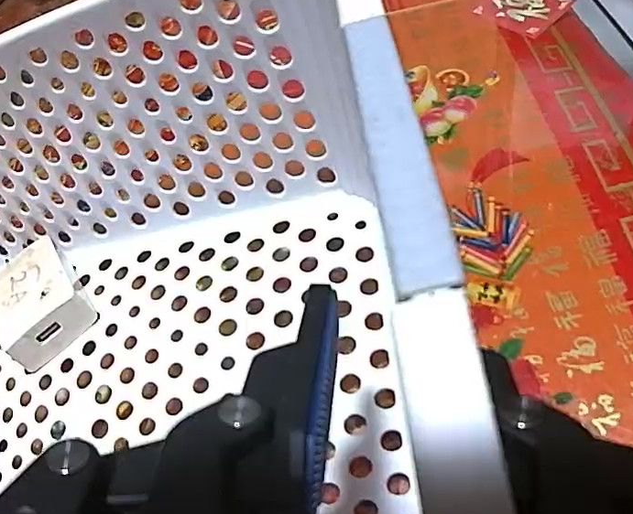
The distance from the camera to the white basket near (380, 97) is 10.1 centimeters.
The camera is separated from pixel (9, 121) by 21.6 centimeters.
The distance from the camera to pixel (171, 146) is 22.7 centimeters.
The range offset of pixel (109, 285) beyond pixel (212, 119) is 3.5 centimeters.
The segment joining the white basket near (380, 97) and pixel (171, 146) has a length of 14.7 centimeters.
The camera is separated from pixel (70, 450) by 7.9 centimeters.
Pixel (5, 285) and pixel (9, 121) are 7.9 centimeters apart.
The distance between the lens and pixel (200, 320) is 23.3 centimeters.
